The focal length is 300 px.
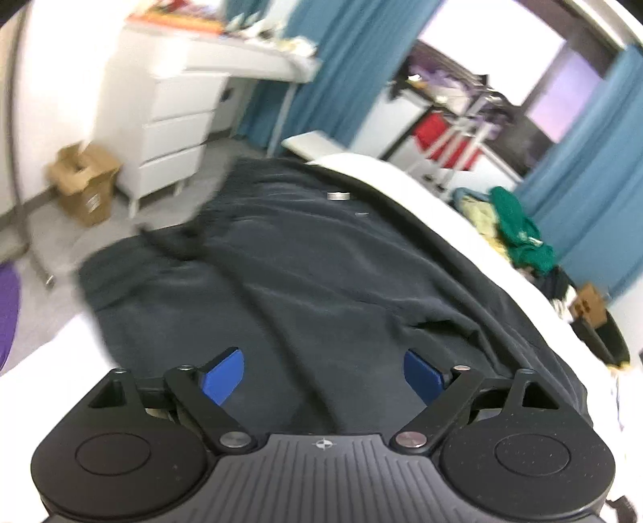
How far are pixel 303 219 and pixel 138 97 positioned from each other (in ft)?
3.129

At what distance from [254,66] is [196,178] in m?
0.709

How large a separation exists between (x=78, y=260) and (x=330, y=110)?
5.675 ft

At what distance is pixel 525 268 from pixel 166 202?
6.611 feet

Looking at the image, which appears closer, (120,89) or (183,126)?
(120,89)

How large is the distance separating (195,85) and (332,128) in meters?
1.158

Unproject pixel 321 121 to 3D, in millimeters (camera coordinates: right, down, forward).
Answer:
(-5, -1092, 1847)

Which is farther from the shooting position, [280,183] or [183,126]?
[183,126]

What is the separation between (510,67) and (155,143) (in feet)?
7.298

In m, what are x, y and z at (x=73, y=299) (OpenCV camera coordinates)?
(-0.870, 0.067, 0.775)

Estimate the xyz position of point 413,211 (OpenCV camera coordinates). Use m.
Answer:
(0.206, -0.156, 0.640)

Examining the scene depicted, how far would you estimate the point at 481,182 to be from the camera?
1739mm

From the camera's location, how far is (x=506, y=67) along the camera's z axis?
1389mm

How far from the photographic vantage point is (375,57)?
4.972ft

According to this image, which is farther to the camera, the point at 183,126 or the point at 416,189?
the point at 183,126

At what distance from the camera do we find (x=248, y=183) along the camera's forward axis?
423 mm

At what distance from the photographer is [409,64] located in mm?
1672

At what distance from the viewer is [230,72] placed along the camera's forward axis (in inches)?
39.43

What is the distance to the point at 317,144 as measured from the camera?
1.412 m

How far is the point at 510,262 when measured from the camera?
1543 mm

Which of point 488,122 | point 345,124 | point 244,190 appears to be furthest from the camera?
point 345,124

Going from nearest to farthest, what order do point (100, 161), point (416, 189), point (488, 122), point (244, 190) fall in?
1. point (244, 190)
2. point (416, 189)
3. point (100, 161)
4. point (488, 122)

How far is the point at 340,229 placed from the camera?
0.368m
